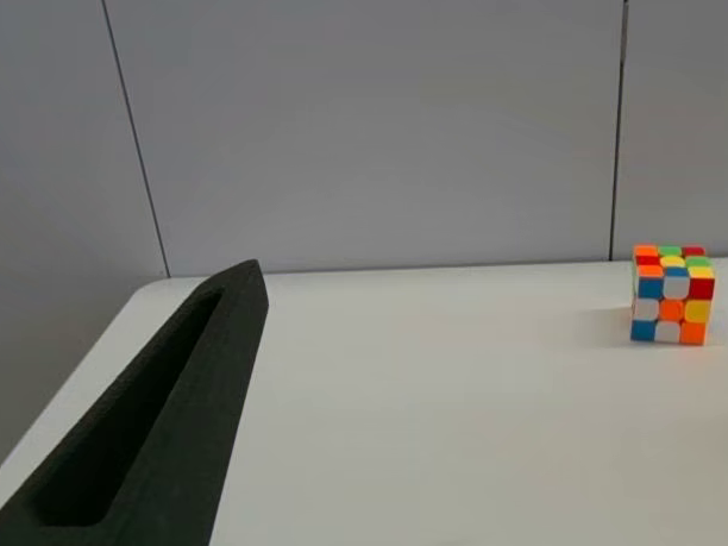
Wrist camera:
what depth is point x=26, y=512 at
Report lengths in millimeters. I'd estimate 80 mm.
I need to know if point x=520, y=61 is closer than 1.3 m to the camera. Yes
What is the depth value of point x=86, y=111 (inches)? Estimated at 26.6 in.
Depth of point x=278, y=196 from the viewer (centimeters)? That's 69.3 cm.
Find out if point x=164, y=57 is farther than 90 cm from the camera No
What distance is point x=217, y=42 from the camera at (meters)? Maybe 0.636 m.
